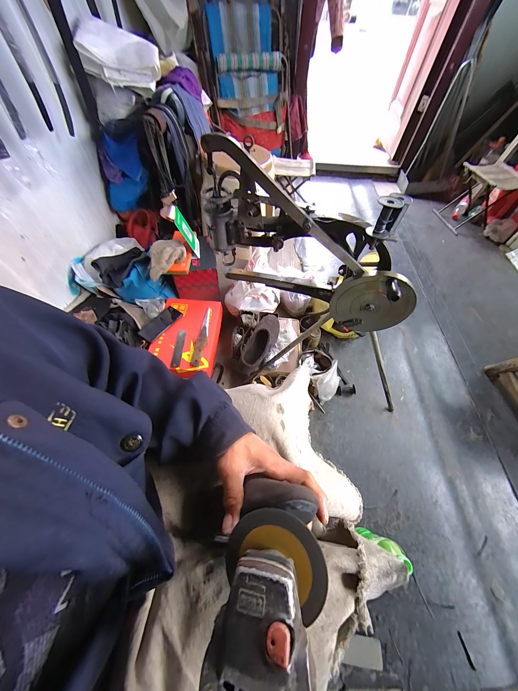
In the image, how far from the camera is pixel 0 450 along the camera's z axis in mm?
149

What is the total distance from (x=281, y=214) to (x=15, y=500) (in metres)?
0.474

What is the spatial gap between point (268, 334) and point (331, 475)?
1.437 feet

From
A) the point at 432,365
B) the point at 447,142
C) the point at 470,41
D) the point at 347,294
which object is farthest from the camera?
the point at 447,142

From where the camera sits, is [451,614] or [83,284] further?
[83,284]

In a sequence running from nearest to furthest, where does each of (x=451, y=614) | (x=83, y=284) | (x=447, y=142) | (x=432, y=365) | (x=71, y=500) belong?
1. (x=71, y=500)
2. (x=451, y=614)
3. (x=83, y=284)
4. (x=432, y=365)
5. (x=447, y=142)

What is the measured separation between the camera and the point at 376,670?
0.489m

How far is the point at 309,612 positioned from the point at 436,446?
75.7 centimetres

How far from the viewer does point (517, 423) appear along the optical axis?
2.519 ft

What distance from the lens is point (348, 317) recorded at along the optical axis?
527 millimetres

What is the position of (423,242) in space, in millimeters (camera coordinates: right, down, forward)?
(850, -533, 1189)

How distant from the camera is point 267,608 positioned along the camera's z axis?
0.165 meters

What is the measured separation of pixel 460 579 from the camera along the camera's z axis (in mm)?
574

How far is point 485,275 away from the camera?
1.055m

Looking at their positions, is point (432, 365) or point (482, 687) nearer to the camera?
point (482, 687)

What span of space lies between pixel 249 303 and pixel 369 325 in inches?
17.81

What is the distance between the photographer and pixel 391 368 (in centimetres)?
86.3

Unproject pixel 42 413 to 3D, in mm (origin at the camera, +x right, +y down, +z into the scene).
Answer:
(-179, 56, 190)

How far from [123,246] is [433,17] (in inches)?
70.82

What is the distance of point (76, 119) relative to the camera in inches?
23.79

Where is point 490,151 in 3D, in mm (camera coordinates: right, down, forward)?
(1179, -988, 1171)

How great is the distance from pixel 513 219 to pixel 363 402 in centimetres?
119.5

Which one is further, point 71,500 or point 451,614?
point 451,614
